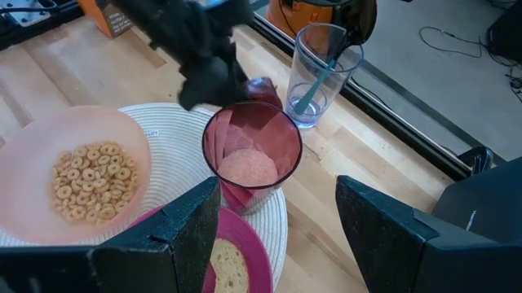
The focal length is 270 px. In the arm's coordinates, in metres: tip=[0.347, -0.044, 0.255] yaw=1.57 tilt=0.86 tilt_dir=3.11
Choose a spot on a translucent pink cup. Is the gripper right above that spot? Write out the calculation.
Translucent pink cup: pixel (251, 155)
Where the gripper would land: (258, 259)
Error right in the image ≈ -0.010 m
Error up in the image ≈ 0.113 m
Image right, in the arm's axes = (cos(yaw), sin(yaw)) = (cos(1.57), sin(1.57)) = (0.001, 1.000)
Image up, in the arm's axes = (-sin(yaw), cos(yaw)) = (-1.000, 0.001)
Move = error right * image right + error up * image up = -0.010 * (0.001, 1.000) + 0.113 * (-1.000, 0.001) = (-0.113, -0.010) m
Target = tip + move = (0.347, -0.044) + (-0.113, -0.010) = (0.234, -0.054) m
Length of the move = sqrt((-0.113)^2 + (-0.010)^2) = 0.113 m
Lined up (within 0.02 m)? 0.113 >= 0.02, so no
